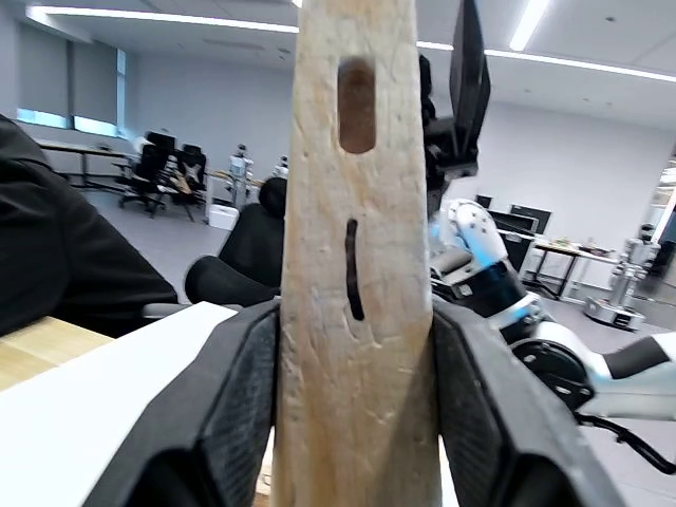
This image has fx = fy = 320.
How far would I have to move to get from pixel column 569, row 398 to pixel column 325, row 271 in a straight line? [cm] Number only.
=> 30.4
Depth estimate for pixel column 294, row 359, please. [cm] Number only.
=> 7.8
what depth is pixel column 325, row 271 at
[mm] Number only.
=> 80
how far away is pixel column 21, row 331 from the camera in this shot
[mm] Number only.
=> 543
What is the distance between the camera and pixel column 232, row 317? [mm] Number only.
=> 77
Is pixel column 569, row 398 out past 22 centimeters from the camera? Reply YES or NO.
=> YES
